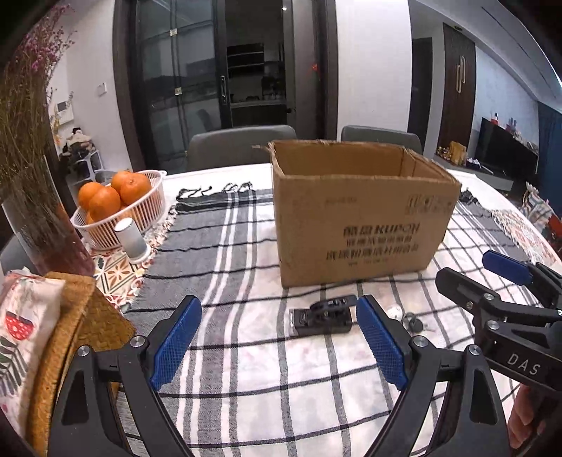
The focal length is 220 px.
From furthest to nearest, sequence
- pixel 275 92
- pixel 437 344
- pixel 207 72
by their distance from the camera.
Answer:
pixel 275 92
pixel 207 72
pixel 437 344

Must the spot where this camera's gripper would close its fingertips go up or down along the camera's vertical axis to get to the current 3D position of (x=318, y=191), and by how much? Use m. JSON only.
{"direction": "up", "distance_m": 0.077}

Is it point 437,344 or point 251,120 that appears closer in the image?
point 437,344

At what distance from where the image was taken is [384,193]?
191 mm

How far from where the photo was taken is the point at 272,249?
1.105 ft

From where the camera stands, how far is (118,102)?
1.002 metres

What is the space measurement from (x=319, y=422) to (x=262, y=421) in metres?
0.053

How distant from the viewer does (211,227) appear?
38.9cm

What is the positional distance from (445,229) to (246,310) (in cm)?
28.2

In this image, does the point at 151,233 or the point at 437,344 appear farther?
the point at 151,233

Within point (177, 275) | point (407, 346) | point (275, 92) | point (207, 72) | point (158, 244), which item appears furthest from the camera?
point (275, 92)

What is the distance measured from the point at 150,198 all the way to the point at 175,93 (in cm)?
130.7

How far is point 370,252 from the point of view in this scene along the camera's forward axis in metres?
0.241

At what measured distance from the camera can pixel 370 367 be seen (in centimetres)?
18.5

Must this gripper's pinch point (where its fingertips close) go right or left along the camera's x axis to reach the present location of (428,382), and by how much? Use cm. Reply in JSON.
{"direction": "right", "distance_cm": 4.8}

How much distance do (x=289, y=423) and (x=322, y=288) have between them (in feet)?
0.566

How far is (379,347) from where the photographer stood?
0.078m

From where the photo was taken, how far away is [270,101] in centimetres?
275.2

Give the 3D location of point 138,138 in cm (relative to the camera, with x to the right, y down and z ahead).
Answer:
(-109.6, -78.1, 129.0)

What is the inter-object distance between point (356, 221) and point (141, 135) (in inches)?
70.08

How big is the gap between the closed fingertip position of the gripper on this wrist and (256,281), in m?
0.160

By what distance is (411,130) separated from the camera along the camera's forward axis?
2.391 meters

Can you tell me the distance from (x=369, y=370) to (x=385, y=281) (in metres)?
0.133

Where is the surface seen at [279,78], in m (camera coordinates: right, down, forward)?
(0.010, -2.545, 2.744)

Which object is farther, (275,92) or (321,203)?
(275,92)

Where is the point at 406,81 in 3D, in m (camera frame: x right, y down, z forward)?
(0.922, -1.139, 1.038)

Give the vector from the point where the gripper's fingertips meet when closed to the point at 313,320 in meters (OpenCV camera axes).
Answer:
(0.037, 0.051, 0.086)
